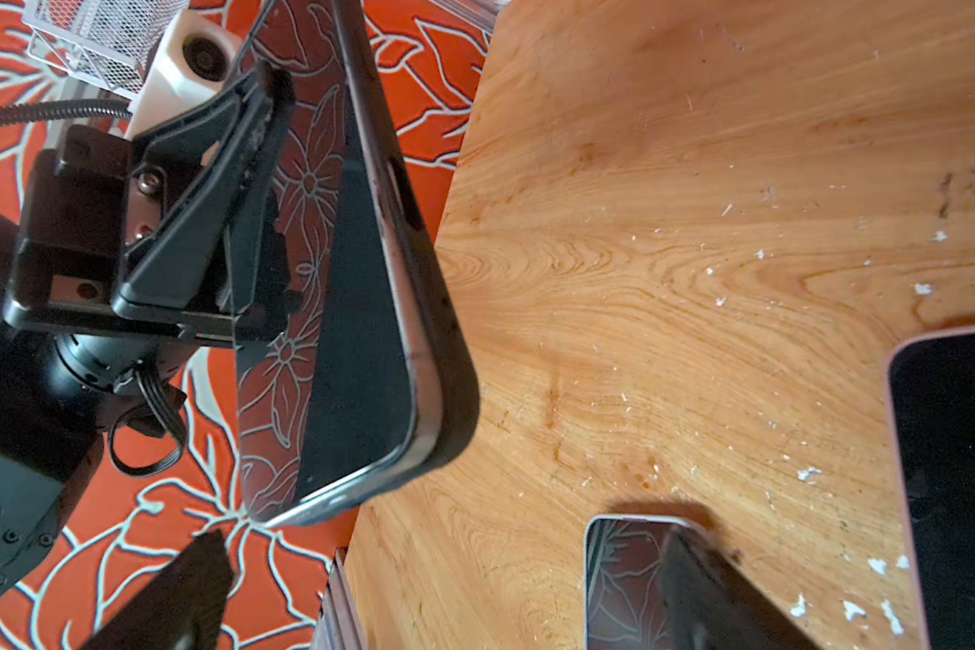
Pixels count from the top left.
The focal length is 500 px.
[request] Which sideways nudge to the cased phone at (338, 301) is the risky one with the white-edged phone at (627, 608) nearby, right or left from the camera's view?
[reply] right
[request] If one person said the white-edged phone at (627, 608) is left of the cased phone at (338, 301) and another said the cased phone at (338, 301) is left of the white-edged phone at (627, 608), which claim would be right, the first claim or the second claim?
[reply] the second claim
[request] If someone viewed this photo upside down, would the white-edged phone at (627, 608) look lower than the cased phone at (338, 301) to them?
[reply] no
[request] Scanning this photo from bottom to top, which of the white-edged phone at (627, 608) or the cased phone at (338, 301) do you reach last?
[reply] the cased phone
